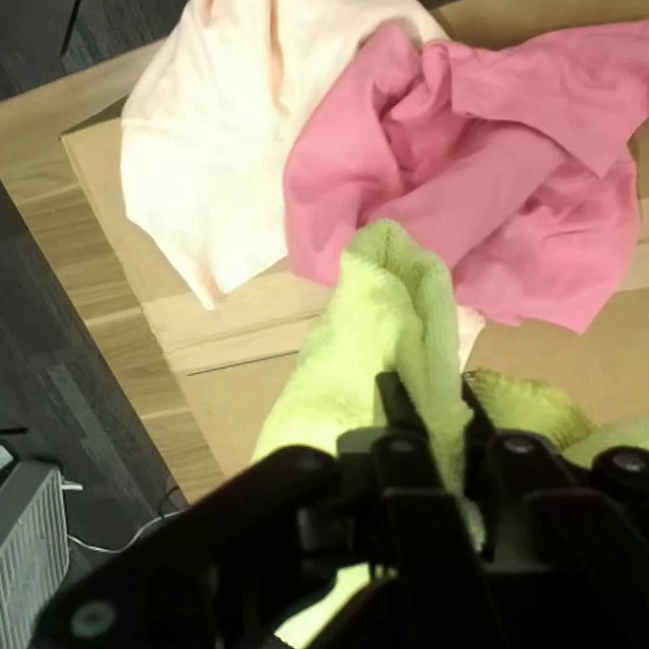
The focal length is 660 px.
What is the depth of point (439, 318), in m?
0.163
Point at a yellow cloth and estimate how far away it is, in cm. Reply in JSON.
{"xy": [386, 330], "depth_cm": 16.7}
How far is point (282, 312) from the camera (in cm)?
51.0
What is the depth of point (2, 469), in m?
2.131
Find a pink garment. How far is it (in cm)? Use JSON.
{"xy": [462, 141], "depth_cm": 37.0}
